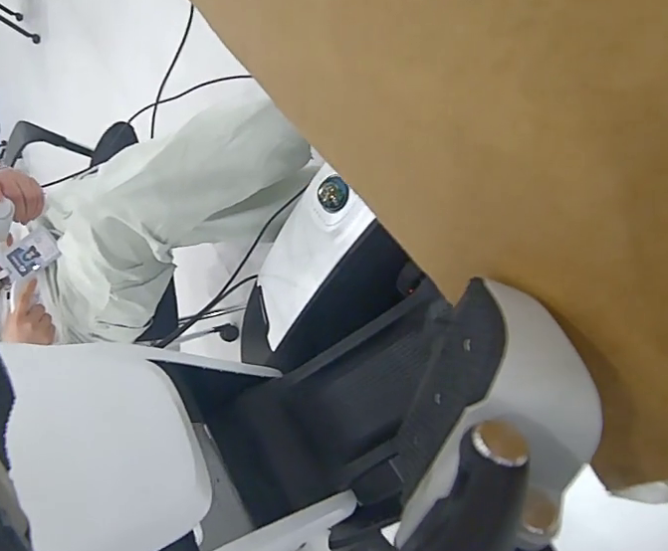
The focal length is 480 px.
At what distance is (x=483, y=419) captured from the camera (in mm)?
85

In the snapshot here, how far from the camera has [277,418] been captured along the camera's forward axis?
63.6 centimetres

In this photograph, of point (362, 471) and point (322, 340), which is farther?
point (322, 340)

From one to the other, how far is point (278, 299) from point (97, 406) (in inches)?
19.88

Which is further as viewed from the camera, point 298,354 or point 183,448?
point 298,354

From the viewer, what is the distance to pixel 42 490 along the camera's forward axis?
0.808 feet

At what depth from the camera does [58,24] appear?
2295 millimetres

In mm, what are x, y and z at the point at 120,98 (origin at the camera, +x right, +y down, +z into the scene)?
(-919, -771, 1916)

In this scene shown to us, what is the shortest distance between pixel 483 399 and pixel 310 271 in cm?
63.7

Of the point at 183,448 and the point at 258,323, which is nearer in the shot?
the point at 183,448

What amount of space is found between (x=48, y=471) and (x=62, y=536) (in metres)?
0.039

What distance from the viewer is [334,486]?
60.4 cm

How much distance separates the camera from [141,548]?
10.96 inches

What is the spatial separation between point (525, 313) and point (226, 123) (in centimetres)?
58.5

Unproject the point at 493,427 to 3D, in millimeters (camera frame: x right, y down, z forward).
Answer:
(25, 25, 82)

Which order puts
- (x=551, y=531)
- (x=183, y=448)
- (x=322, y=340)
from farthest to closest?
1. (x=322, y=340)
2. (x=183, y=448)
3. (x=551, y=531)

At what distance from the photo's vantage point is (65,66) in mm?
2325

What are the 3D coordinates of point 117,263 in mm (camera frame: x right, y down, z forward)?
(-334, -20, 681)

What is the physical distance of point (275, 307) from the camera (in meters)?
0.813

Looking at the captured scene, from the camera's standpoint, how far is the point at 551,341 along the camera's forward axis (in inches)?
3.67

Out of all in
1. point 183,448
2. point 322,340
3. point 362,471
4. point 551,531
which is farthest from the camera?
point 322,340

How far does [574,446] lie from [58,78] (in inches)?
120.55

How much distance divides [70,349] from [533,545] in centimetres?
34.4
